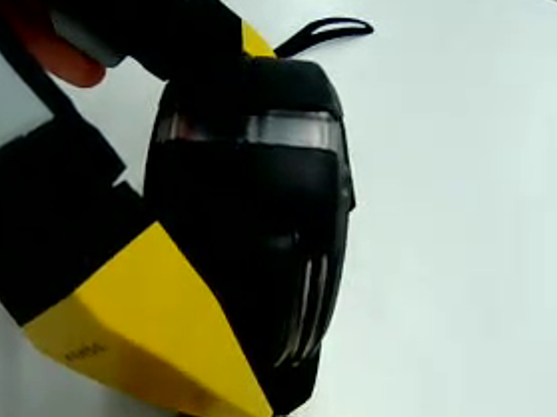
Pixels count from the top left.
**Question:** The tape measure at 252,212 — depth (centimetres)? No need to be exact.
**Answer:** 8 centimetres

**Question:** How far away from the viewer does pixel 182,392 sit (centimetres)? No need to be exact.
**Answer:** 7 centimetres

**Question:** Pixel 548,172 — depth (centimetres)? No need to be exact.
**Answer:** 21 centimetres

**Question:** i need the depth for pixel 132,288
Measure in centimetres. No need to be exact.
**Answer:** 6 centimetres

**Question:** Is the distance from the camera to pixel 332,334 greater than the distance to pixel 40,34? Reply YES or NO.
**Answer:** YES

